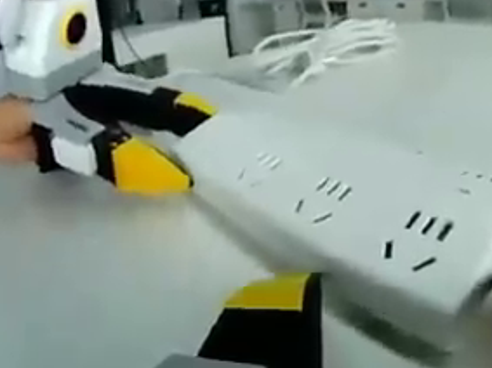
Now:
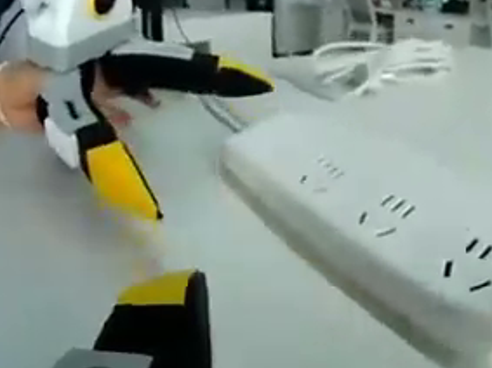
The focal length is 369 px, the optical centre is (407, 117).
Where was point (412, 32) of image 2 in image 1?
[363, 15]
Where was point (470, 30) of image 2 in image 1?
[423, 6]
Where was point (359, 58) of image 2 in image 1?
[301, 46]
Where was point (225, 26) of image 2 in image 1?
[180, 36]
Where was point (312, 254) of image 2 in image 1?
[257, 249]
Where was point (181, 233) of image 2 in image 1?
[135, 246]
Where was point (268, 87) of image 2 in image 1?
moved
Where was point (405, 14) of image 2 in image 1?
out of view
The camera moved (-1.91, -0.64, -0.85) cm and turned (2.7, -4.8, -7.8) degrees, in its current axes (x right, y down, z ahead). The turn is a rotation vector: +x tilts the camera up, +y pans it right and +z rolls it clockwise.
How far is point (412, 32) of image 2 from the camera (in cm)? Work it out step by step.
Match in image 1: (363, 15)
Lens distortion: small
Corrected for the turn = (363, 15) rotated by (-2.7, 4.8, 7.8) degrees = (407, 31)
Shift in x = 407 - 412 = -5 px, too small to triangulate
Depth: about 302.5 cm
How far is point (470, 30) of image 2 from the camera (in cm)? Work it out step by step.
Match in image 1: (423, 6)
Lens distortion: small
Corrected for the turn = (423, 6) rotated by (-2.7, 4.8, 7.8) degrees = (467, 29)
Shift in x = 467 - 470 = -3 px, too small to triangulate
Depth: about 264.3 cm
